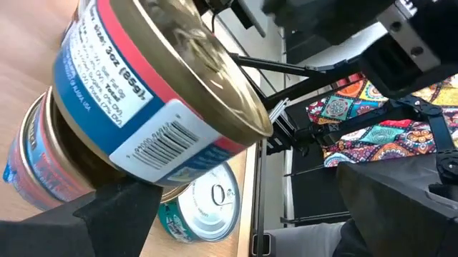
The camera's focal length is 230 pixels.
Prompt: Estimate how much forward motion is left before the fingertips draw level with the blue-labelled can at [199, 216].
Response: Around 6.9 centimetres forward.

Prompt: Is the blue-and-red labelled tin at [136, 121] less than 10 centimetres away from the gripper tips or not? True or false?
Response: true

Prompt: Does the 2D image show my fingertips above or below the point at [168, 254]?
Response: The fingertips appear above the point at [168, 254] in the 2D image.

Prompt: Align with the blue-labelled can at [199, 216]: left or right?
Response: I'm going with left.

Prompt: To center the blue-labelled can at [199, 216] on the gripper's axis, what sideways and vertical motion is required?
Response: The gripper should go 3.8 centimetres left and 8.6 centimetres down.

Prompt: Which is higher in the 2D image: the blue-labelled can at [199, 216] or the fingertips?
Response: In the 2D image, the fingertips appear higher than the blue-labelled can at [199, 216].

